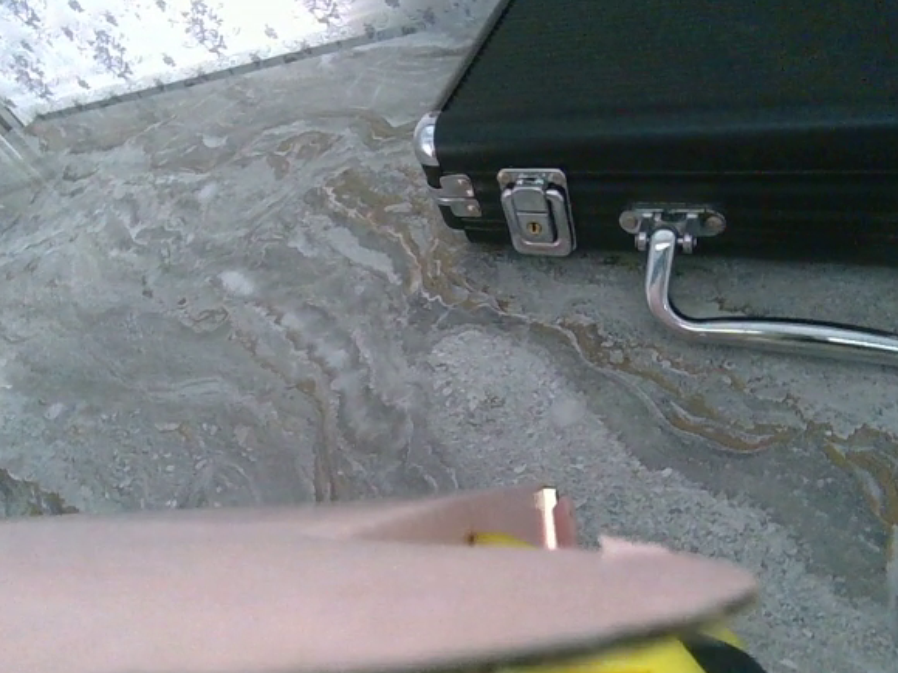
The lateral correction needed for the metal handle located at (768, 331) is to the right.
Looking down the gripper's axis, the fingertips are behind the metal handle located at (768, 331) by 11.1 cm.
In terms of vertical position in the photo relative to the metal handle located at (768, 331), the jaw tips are further down.
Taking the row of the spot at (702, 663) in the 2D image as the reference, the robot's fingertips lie above it.
